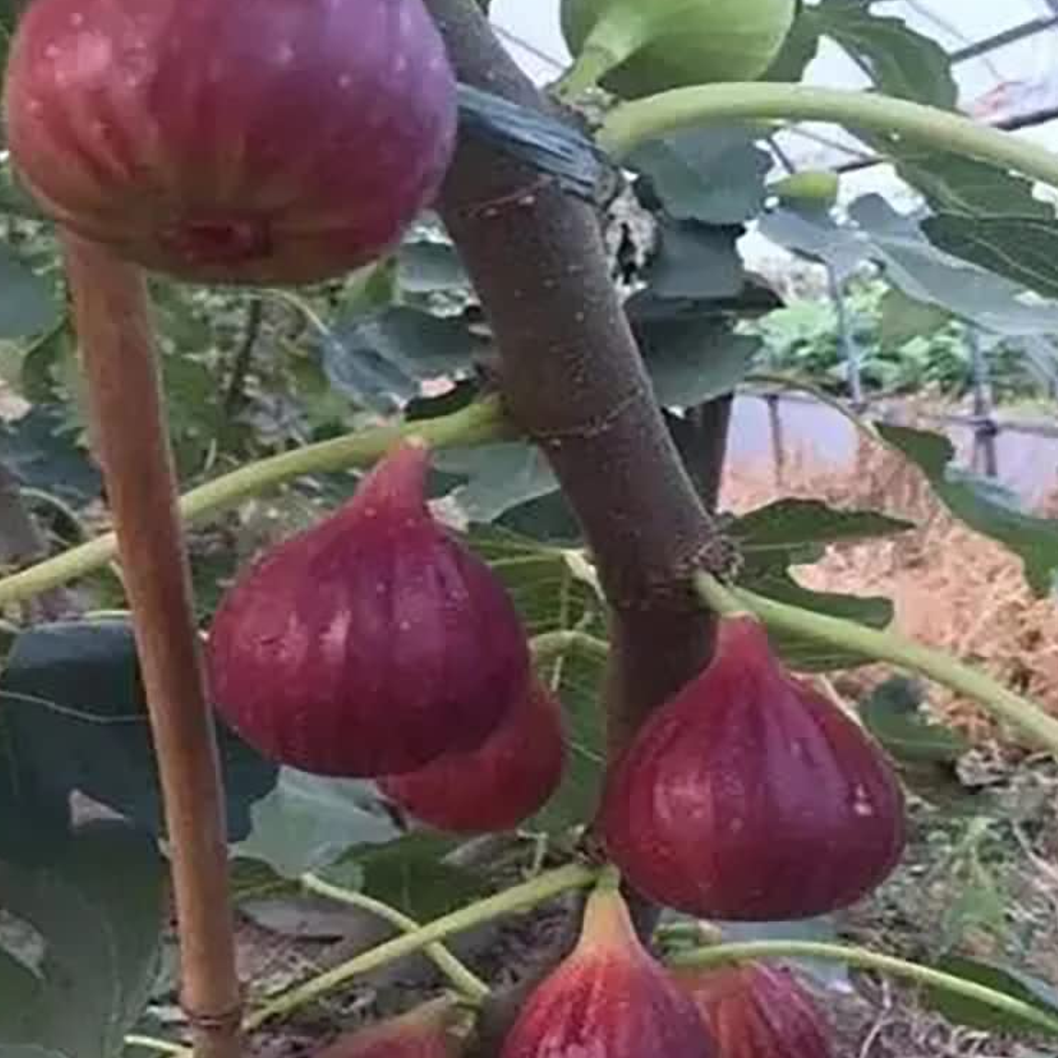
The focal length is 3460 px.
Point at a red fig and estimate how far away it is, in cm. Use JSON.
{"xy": [368, 638], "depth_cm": 54.2}
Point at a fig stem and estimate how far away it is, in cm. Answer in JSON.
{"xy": [229, 496], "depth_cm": 59.1}
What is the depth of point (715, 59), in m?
0.578
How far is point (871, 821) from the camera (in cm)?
56.4
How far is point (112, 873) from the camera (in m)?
0.648
